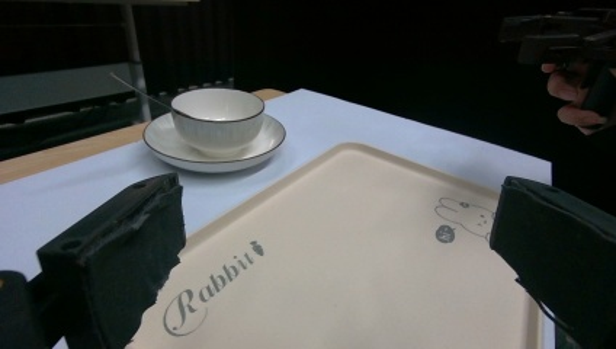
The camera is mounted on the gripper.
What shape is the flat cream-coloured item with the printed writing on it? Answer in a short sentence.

It is a rectangle with rounded corners.

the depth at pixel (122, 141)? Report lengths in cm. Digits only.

47.9

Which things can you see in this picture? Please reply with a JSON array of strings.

["cup", "saucer", "thin metal utensil handle", "tray", "table", "gripper jaws", "hand holding a dark device"]

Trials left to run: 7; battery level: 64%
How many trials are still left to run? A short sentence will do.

There are 7 trials left to run.

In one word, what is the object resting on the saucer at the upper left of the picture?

Cup

